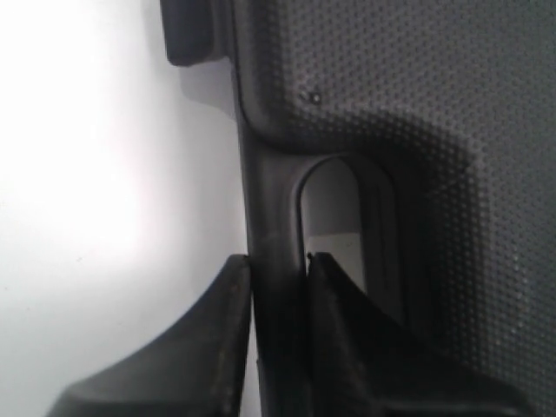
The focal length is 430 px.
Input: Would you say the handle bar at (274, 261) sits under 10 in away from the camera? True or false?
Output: true
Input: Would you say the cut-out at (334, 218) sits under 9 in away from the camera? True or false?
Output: true
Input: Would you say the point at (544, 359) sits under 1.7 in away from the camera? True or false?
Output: false
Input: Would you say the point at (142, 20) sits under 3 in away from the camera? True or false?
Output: false
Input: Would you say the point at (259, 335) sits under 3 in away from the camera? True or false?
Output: false
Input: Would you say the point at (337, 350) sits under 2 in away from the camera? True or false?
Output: false
